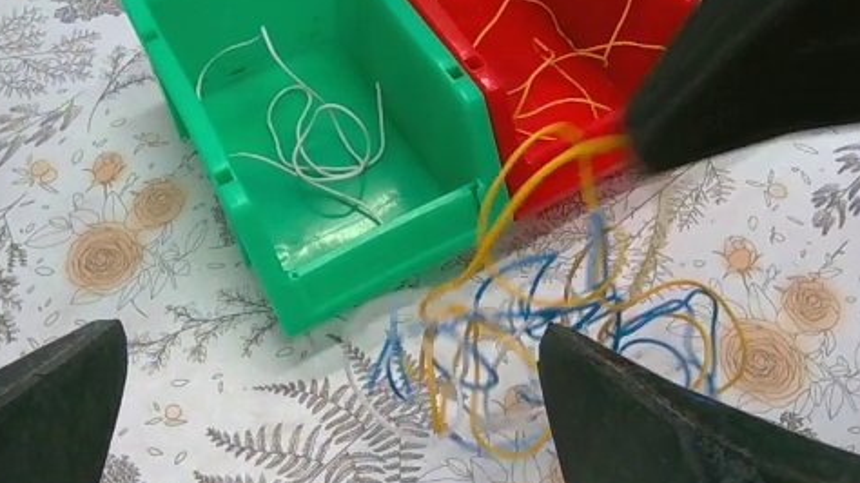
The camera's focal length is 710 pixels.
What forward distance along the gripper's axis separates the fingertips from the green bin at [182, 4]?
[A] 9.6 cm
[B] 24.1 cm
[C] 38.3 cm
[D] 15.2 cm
[B] 24.1 cm
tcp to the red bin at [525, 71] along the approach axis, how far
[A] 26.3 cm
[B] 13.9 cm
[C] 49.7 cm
[A] 26.3 cm
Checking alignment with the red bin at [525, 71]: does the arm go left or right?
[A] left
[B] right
[B] right
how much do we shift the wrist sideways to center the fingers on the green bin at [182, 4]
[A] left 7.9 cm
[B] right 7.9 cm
[A] left 7.9 cm
